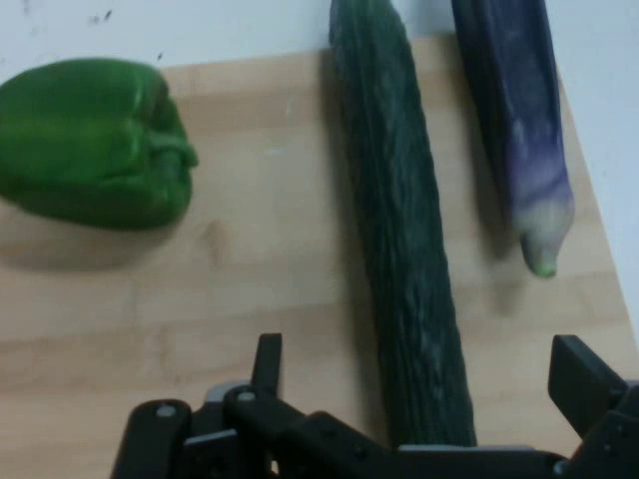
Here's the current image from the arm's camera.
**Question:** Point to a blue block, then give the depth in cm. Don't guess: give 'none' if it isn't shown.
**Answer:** none

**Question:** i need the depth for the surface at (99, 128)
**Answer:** 25.1 cm.

